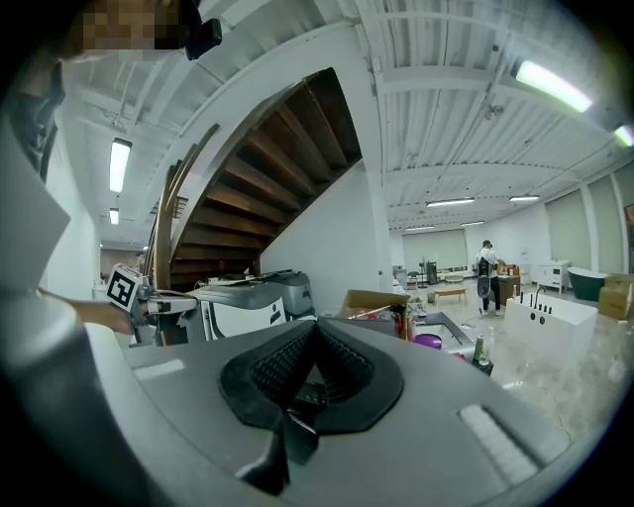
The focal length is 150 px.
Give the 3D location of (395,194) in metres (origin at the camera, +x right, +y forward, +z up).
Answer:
(1.730, 2.991, 1.206)

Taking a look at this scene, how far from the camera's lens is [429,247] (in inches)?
193.06

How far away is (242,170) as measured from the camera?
1.04 metres

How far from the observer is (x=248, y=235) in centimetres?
186.9

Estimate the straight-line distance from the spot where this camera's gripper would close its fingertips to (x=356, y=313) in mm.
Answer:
1295

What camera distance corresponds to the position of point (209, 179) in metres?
0.89

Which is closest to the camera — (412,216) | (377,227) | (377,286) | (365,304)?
(365,304)

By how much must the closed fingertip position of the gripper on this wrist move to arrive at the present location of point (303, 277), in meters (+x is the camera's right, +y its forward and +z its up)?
(-0.149, 1.528, -0.268)

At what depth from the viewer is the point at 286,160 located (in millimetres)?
1257

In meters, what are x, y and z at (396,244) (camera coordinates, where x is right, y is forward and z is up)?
(3.043, 5.363, 0.186)

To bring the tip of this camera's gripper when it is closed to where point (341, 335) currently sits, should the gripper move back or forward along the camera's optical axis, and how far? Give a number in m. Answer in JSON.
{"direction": "back", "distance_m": 0.020}

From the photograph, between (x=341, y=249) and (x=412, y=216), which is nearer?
(x=341, y=249)

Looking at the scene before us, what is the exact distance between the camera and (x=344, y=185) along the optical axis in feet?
5.89

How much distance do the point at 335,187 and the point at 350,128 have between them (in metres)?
0.73

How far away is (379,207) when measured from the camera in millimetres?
2035

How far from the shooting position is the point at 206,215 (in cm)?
116.9

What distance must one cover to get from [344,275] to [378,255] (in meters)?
0.48

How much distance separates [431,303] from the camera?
349.0 centimetres

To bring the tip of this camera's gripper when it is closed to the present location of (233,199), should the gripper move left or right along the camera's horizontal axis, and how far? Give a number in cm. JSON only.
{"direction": "left", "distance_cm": 75.5}

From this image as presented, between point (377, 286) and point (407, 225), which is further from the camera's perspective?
point (407, 225)

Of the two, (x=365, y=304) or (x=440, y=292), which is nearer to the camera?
(x=365, y=304)

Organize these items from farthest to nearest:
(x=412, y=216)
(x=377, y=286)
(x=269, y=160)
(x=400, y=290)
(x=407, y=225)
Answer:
(x=407, y=225), (x=412, y=216), (x=400, y=290), (x=377, y=286), (x=269, y=160)

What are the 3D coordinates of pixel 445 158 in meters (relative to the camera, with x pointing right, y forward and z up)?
(1.904, 1.623, 1.345)

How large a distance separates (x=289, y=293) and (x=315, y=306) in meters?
0.57

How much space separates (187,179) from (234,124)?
102.4 centimetres

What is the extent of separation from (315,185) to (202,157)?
1338 millimetres

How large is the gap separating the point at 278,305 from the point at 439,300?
4452 millimetres
